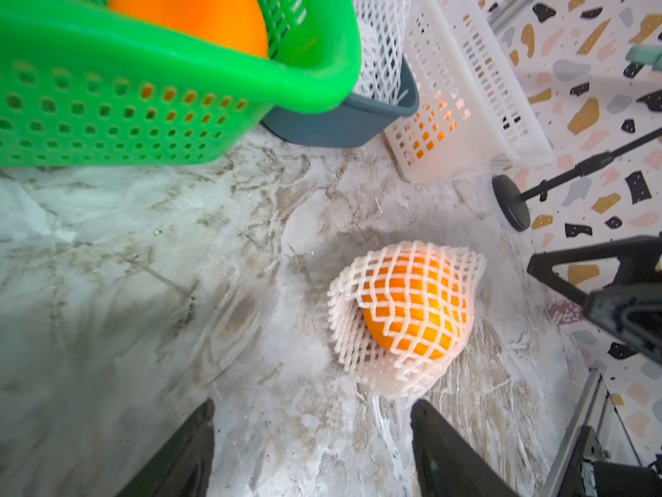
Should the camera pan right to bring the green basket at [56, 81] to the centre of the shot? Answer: No.
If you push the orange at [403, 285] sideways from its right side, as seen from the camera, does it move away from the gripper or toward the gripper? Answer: Toward the gripper.
